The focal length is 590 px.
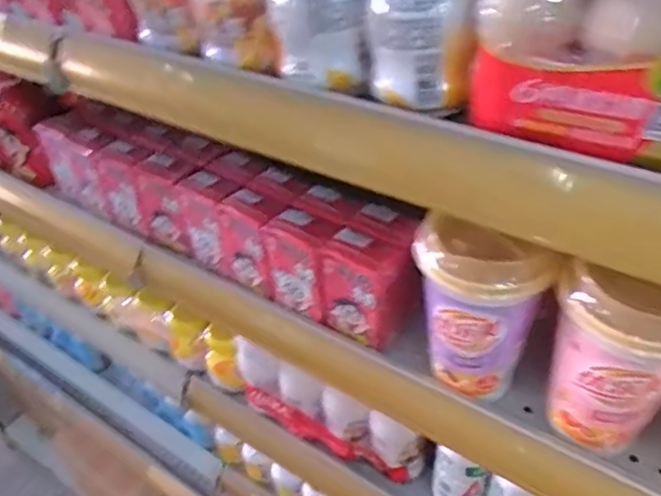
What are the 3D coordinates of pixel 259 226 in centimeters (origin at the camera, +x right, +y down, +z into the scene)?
(-5.3, -1.6, 44.6)

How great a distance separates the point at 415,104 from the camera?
293mm

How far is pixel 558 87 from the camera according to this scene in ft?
0.800

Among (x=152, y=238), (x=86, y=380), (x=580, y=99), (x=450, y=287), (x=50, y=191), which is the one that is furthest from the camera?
(x=86, y=380)

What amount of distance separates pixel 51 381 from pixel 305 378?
0.806m

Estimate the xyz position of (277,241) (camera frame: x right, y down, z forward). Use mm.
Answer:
(-40, -5, 439)

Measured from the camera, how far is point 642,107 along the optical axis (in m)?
0.228

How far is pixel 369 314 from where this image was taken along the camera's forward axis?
1.398 feet

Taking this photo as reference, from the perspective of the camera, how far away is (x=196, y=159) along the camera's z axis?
20.65 inches

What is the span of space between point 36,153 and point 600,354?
58.6 centimetres

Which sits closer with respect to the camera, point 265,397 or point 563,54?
point 563,54

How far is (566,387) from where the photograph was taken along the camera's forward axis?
0.350m

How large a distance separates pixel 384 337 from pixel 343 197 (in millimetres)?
113

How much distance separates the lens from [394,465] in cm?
54.7

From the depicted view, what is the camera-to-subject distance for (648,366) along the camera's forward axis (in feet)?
0.999

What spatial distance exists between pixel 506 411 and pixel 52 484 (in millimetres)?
1405

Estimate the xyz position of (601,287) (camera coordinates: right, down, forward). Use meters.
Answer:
(0.141, 0.020, 0.307)

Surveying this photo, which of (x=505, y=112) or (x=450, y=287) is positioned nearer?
(x=505, y=112)

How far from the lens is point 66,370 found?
51.48 inches

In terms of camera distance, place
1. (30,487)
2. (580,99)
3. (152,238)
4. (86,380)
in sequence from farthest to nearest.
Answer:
(30,487), (86,380), (152,238), (580,99)

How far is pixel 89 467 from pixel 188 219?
1104 millimetres

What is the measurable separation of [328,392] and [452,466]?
0.127m
